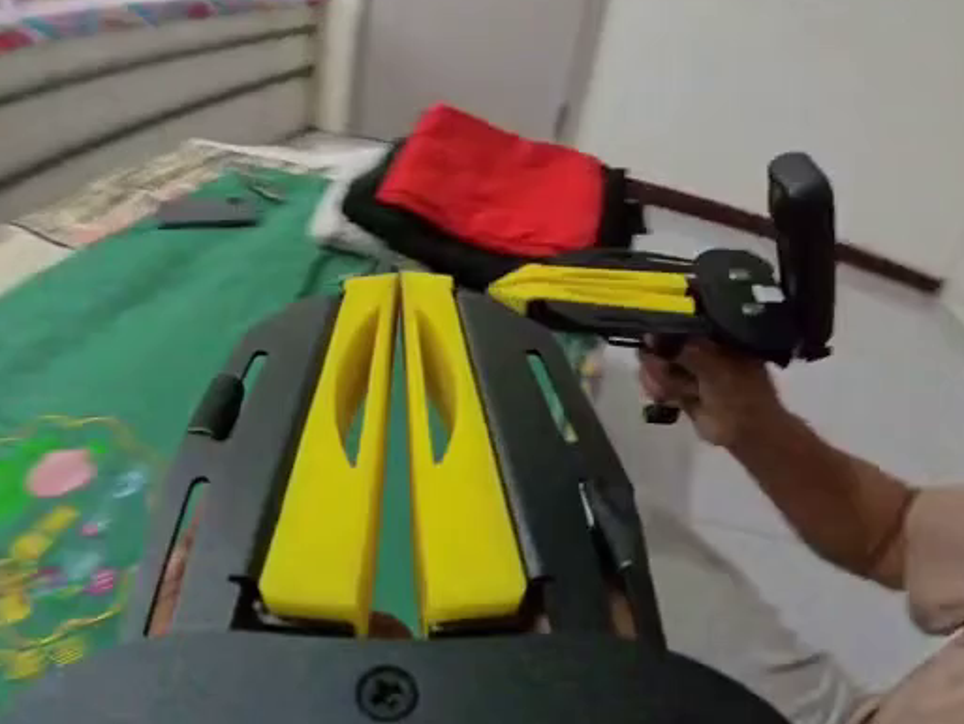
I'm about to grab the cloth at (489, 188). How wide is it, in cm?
29.7
